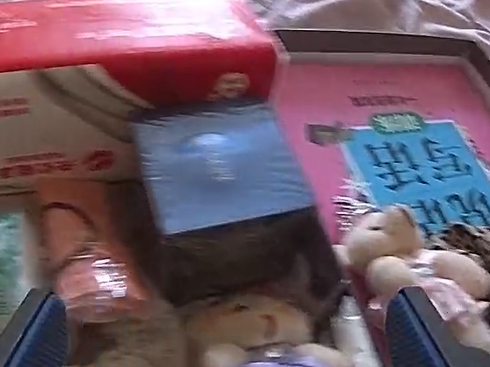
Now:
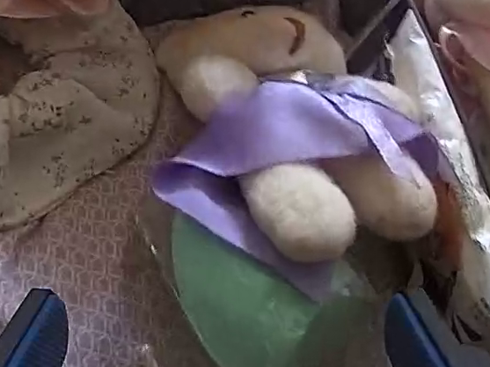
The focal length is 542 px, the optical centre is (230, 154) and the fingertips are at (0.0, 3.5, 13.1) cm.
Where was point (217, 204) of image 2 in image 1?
out of view
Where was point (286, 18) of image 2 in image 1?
[263, 314]
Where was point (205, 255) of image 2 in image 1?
out of view
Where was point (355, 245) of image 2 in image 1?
out of view
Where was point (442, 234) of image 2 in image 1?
out of view
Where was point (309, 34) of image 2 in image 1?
[279, 322]
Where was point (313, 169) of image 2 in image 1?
out of view
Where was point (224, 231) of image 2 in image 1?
out of view
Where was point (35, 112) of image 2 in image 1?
out of view
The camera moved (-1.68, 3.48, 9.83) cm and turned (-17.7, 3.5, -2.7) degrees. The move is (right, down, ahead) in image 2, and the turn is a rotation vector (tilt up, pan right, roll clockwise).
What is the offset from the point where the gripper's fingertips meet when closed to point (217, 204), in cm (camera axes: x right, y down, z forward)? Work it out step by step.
In image 1: out of view, so can't triangulate
Depth by eye ≈ 11.8 cm
Right of the camera = (x - centre x) · depth / focal length = (217 - 230) · 11.8 / 542 = -0.3 cm
Down from the camera = (y - centre y) · depth / focal length = (204 - 154) · 11.8 / 542 = 1.1 cm
Offset = (right, down, depth) - fingertips = (-0.3, 1.1, 11.8) - (0.0, 3.5, 13.1) = (-0.3, -2.4, -1.3) cm
Is that point where the fingertips would close? no
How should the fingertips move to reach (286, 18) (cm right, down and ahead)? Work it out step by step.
In image 1: (263, 314)
Lens distortion: too large to triangulate
Depth by eye ≈ 14.6 cm
Right of the camera = (x - centre x) · depth / focal length = (286 - 230) · 14.6 / 542 = 1.5 cm
Down from the camera = (y - centre y) · depth / focal length = (18 - 154) · 14.6 / 542 = -3.7 cm
Offset = (right, down, depth) - fingertips = (1.5, -3.7, 14.6) - (0.0, 3.5, 13.1) = (1.5, -7.2, 1.5) cm
Is that point where the fingertips would close? no
